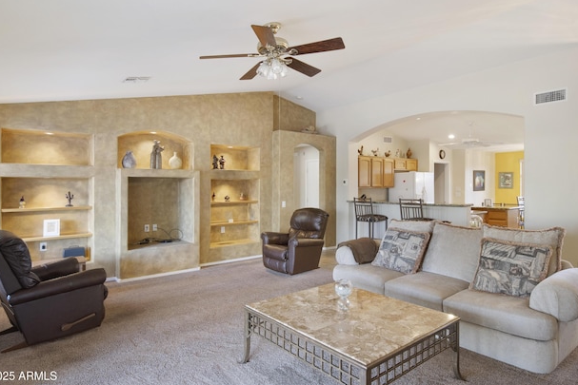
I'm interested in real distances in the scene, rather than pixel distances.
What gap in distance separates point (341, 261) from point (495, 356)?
176 cm

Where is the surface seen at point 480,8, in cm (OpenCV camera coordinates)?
(206, -199, 365)

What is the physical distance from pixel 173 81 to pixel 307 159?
15.6 ft

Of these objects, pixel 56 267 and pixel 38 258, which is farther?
pixel 38 258

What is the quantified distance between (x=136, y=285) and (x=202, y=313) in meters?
1.62

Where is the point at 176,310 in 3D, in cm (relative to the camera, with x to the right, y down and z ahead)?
(-127, 133, 388)

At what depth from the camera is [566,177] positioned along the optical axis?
177 inches

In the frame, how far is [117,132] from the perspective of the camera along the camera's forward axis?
5.21m

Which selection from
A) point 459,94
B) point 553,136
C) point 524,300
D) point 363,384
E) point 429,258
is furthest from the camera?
point 459,94

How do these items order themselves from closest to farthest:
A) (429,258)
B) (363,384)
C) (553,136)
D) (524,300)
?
(363,384) → (524,300) → (429,258) → (553,136)

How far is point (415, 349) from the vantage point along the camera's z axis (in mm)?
2149

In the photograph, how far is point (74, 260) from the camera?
3843 millimetres

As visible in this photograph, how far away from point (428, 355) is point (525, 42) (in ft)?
14.1

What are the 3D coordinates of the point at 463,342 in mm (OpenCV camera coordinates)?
(1448, 1250, 2829)

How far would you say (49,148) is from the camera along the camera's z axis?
4.95 metres

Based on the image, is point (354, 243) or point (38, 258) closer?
point (354, 243)

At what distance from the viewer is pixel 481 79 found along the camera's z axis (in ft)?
17.3

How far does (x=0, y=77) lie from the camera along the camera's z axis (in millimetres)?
3126

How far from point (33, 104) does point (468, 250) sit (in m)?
5.57

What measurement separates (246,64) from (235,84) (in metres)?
1.17

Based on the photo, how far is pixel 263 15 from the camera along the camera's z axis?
2948 mm

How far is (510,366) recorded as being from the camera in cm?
256
